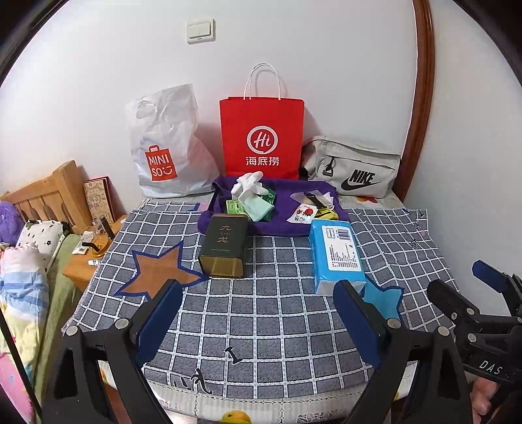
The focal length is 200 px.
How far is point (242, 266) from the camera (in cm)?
34.8
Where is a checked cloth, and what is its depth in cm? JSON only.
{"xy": [261, 313], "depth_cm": 31.5}
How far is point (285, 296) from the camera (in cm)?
34.3
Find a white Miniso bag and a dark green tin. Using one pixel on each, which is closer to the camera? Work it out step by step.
White Miniso bag: pixel (166, 147), depth ≈ 43.8 cm
Dark green tin: pixel (224, 248), depth ≈ 34.5 cm
Depths: 34.5 < 43.8
Closer: dark green tin
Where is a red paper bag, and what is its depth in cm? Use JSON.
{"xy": [261, 137], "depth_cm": 51.4}
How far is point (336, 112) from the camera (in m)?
0.562
